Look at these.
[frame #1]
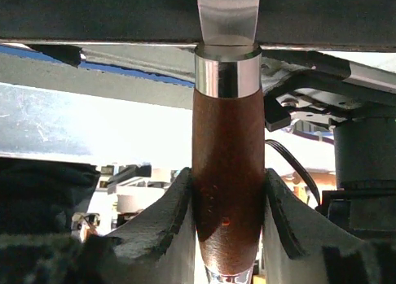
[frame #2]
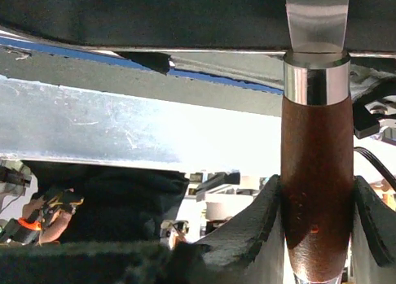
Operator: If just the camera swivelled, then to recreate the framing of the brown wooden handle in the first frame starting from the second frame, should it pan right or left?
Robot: right
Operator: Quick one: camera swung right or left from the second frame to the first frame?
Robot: right
